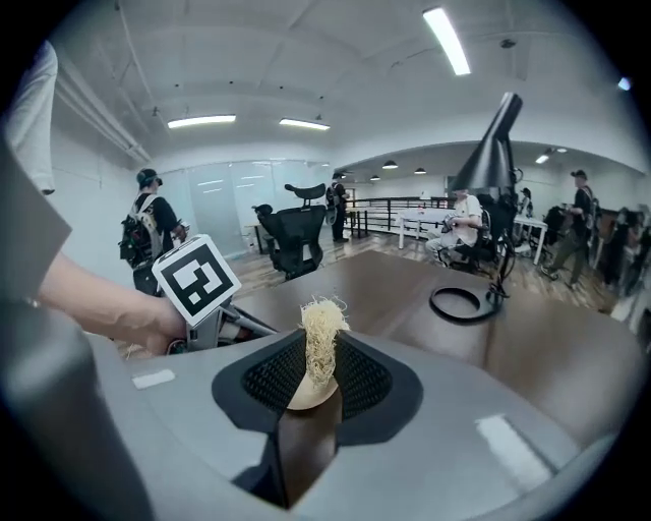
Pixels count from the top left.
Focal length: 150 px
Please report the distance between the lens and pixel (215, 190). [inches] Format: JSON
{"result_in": 119.0}
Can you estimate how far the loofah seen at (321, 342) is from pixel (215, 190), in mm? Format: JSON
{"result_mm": 4199}
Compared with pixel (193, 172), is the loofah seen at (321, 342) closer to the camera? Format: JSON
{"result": true}
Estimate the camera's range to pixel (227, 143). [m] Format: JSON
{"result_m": 2.860}
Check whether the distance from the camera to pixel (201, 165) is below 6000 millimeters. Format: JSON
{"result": true}
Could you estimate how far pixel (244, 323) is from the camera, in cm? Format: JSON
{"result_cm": 16.5}
